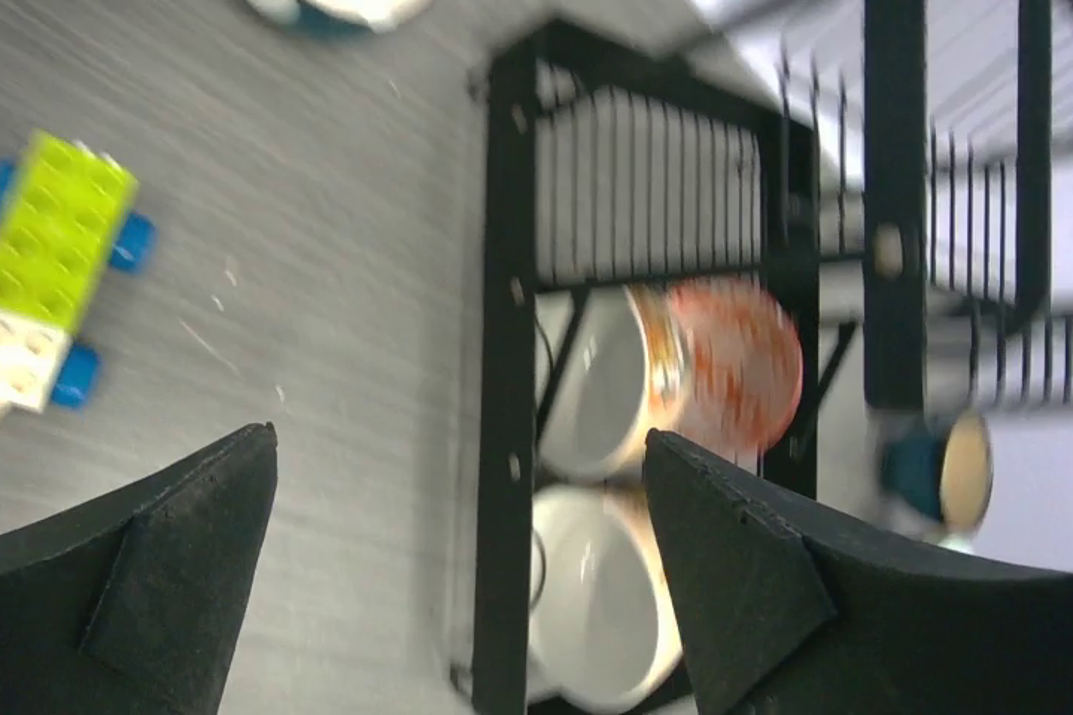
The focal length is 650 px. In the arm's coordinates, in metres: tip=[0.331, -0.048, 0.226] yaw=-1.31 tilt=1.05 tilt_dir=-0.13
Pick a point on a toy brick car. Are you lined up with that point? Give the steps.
Toy brick car: pixel (2, 350)
Spot straight below the gripper: (229, 416)
Gap right in the picture ≈ -0.094 m
Gap up in the picture ≈ 0.028 m
Picture right, in the arm's axes = (cos(yaw), sin(yaw)) = (cos(-1.31), sin(-1.31)) = (0.258, -0.966)
Picture up, in the arm's axes = (-sin(yaw), cos(yaw)) = (0.966, 0.258)
Move = gap right * picture right + gap up * picture up = -0.094 * (0.258, -0.966) + 0.028 * (0.966, 0.258) = (0.003, 0.098) m
Goal = tip + move = (0.331, -0.048) + (0.003, 0.098) = (0.334, 0.050) m
Length of the move = sqrt(0.003^2 + 0.098^2) = 0.098 m
Lined up (within 0.02 m)? 0.098 >= 0.02, so no
